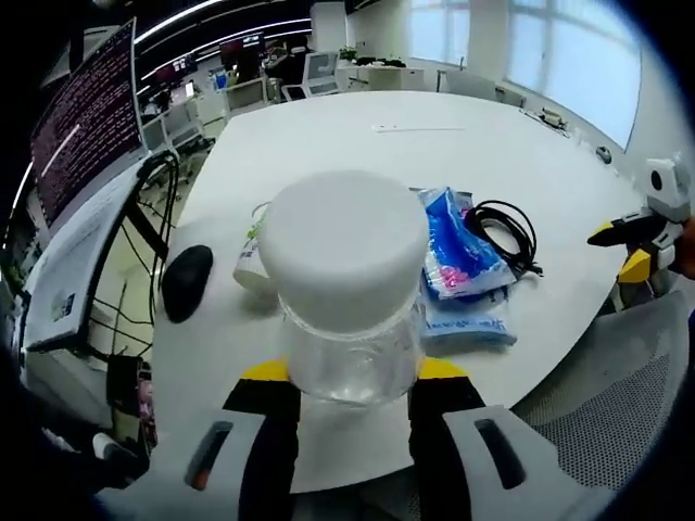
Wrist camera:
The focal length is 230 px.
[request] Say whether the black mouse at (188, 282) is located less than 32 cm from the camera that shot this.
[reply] Yes.
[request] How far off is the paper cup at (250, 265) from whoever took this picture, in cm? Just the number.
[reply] 18.6
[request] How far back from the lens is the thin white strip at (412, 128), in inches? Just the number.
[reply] 20.4
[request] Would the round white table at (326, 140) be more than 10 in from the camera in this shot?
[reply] Yes.
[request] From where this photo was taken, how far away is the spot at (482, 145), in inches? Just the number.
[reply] 18.6
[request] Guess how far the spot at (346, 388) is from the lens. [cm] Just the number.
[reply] 7.4
